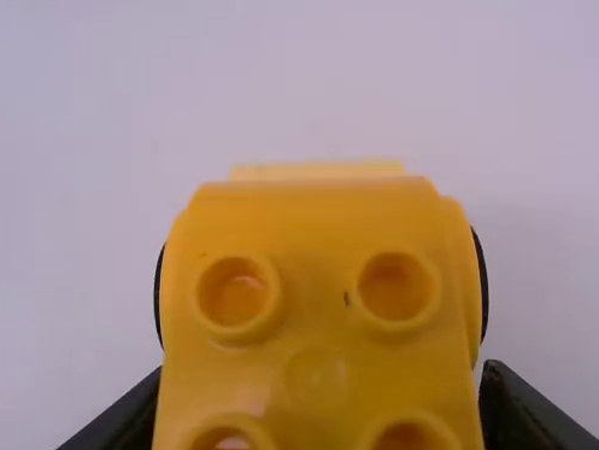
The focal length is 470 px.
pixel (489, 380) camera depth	8 centimeters.
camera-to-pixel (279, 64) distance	16 centimeters.
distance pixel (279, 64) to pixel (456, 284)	12 centimeters.
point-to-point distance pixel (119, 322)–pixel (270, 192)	9 centimeters.
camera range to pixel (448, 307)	7 centimeters.
